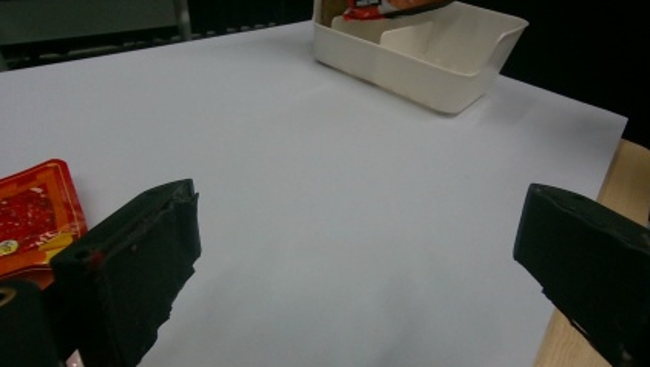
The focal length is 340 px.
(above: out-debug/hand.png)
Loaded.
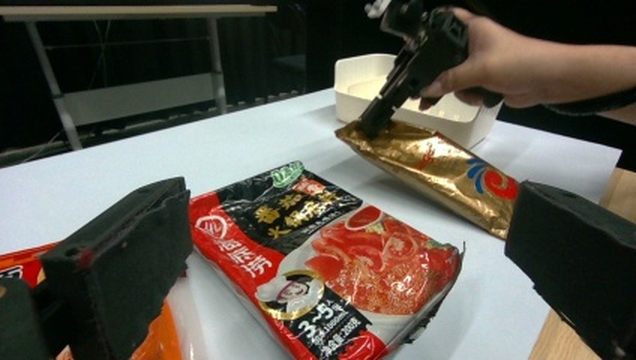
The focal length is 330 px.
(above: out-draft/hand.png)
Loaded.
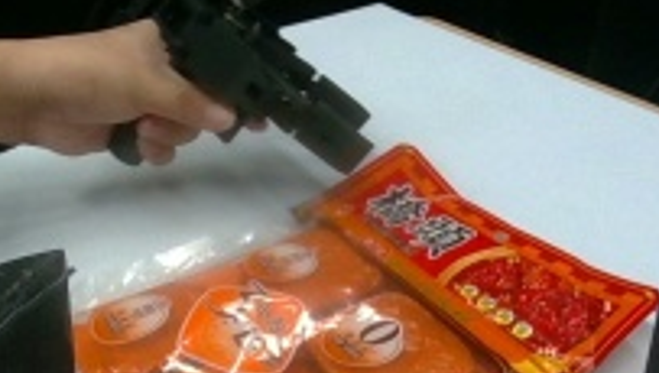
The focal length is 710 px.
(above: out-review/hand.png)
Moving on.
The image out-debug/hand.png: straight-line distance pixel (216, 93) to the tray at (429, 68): 228 millimeters.
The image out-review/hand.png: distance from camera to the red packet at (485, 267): 352 millimeters.
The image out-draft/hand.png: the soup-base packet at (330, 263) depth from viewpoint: 208 millimeters.
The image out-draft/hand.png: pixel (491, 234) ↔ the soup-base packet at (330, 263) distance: 176 millimeters.
